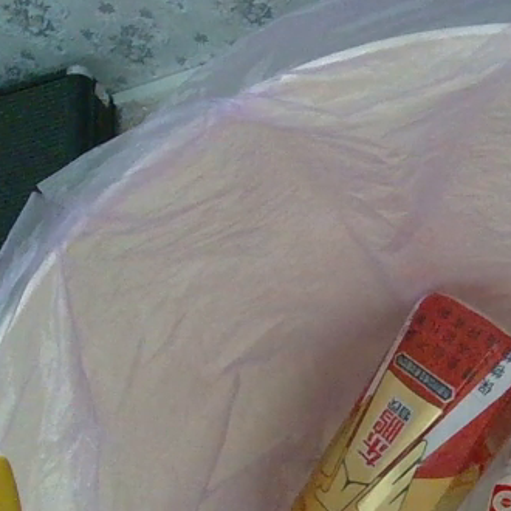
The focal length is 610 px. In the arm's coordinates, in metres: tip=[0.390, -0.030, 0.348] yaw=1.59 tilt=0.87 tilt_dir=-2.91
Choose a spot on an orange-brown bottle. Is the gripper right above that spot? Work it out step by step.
Orange-brown bottle: at (414, 448)
Spot straight below the gripper: (409, 498)
Gap right in the image ≈ 0.004 m
Gap up in the image ≈ 0.021 m
Image right, in the arm's axes = (cos(yaw), sin(yaw)) = (cos(1.59), sin(1.59)) = (-0.019, 1.000)
Image up, in the arm's axes = (-sin(yaw), cos(yaw)) = (-1.000, -0.019)
Move = gap right × image right + gap up × image up = 0.004 × (-0.019, 1.000) + 0.021 × (-1.000, -0.019) = (-0.021, 0.004) m
Goal = tip + move = (0.390, -0.030) + (-0.021, 0.004) = (0.369, -0.026) m
Length of the move = √((-0.021)² + 0.004²) = 0.021 m
Lined up (within 0.02 m)? 0.021 ≥ 0.02, so no
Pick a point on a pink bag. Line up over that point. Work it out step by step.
Pink bag: at (181, 270)
Spot straight below the gripper: (409, 498)
Gap right in the image ≈ -0.057 m
Gap up in the image ≈ 0.070 m
Image right, in the arm's axes = (cos(yaw), sin(yaw)) = (cos(1.59), sin(1.59)) = (-0.019, 1.000)
Image up, in the arm's axes = (-sin(yaw), cos(yaw)) = (-1.000, -0.019)
Move = gap right × image right + gap up × image up = -0.057 × (-0.019, 1.000) + 0.070 × (-1.000, -0.019) = (-0.069, -0.058) m
Goal = tip + move = (0.390, -0.030) + (-0.069, -0.058) = (0.321, -0.088) m
Length of the move = √((-0.069)² + (-0.058)²) = 0.090 m
Lined up before the move (within 0.02 m)? 0.090 ≥ 0.02, so no
